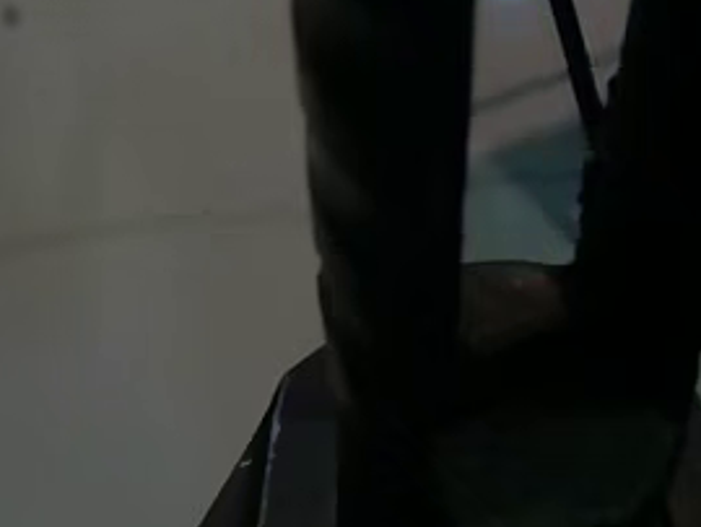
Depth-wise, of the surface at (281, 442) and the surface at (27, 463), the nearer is the surface at (281, 442).
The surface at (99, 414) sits 0.96 metres from the camera.
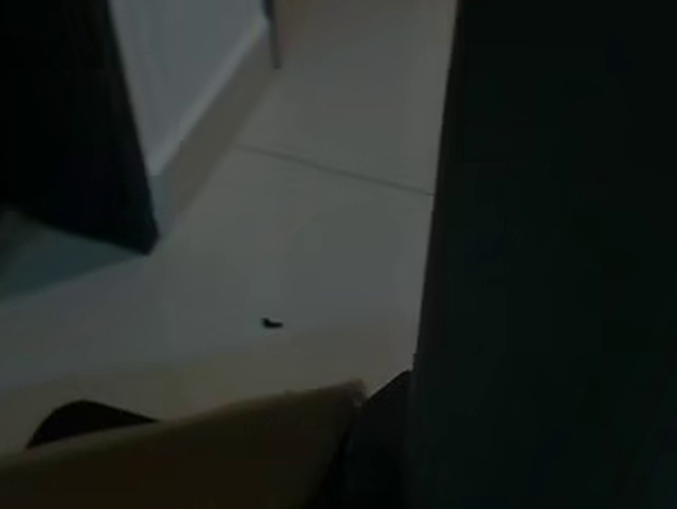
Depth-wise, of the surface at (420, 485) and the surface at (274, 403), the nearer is the surface at (420, 485).
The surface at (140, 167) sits 0.96 metres from the camera.
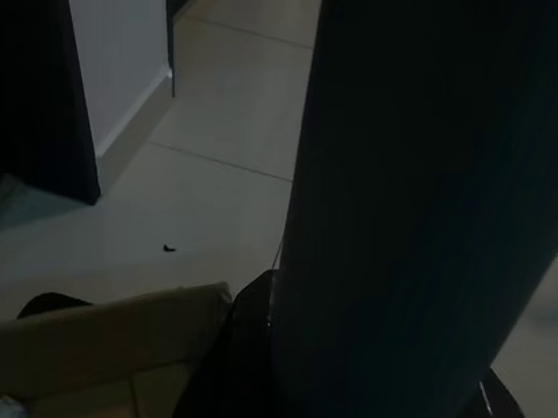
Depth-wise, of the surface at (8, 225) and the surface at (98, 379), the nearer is the surface at (98, 379).
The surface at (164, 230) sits 0.98 metres from the camera.
